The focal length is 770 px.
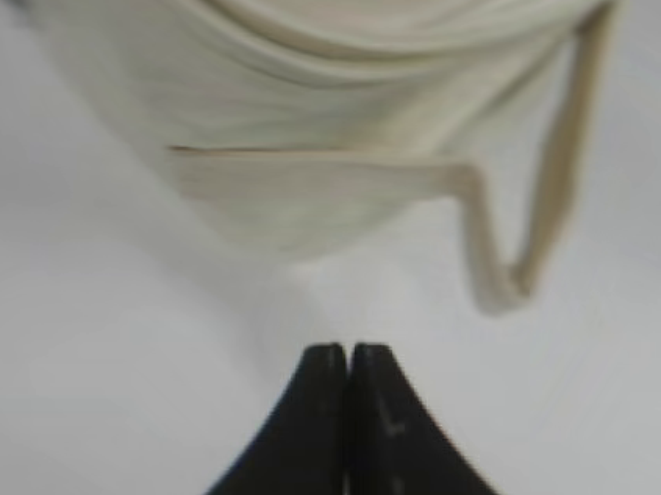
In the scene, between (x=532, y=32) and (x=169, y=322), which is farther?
(x=169, y=322)

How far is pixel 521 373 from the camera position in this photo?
0.269 m

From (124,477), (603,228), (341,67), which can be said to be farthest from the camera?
(603,228)

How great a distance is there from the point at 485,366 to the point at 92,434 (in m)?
0.129

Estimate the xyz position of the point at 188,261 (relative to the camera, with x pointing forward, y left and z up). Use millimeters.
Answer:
(263, 48, -5)

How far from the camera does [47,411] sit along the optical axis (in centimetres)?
24.1

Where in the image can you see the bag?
[300, 155]

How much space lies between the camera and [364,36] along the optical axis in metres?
0.141

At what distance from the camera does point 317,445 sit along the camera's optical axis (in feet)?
0.291

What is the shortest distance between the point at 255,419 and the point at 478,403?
0.245 ft

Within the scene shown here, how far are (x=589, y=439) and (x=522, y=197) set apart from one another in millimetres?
88

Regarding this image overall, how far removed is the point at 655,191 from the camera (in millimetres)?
302

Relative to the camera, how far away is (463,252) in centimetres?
28.0

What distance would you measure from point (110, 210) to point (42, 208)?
0.072 feet

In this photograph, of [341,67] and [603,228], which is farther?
[603,228]

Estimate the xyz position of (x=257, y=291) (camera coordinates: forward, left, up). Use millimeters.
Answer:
(263, 25, -15)

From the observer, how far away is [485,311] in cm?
27.4

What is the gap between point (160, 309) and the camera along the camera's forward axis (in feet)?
0.841
